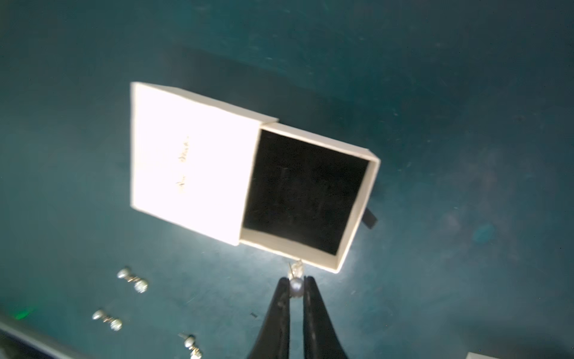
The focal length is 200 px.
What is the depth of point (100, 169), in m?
0.184
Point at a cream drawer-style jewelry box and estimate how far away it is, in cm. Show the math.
Pixel: (218, 172)
Endpoints: (131, 143), (362, 215)
Span in pixels = sqrt((362 - 131)^2 + (215 - 143)^2) = 242 px
True span: about 15.2 cm
Depth = focal length * true span / span in pixels = 200 * 15.2 / 242 = 12.6 cm
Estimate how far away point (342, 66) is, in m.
0.130
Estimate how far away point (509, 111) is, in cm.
12.1
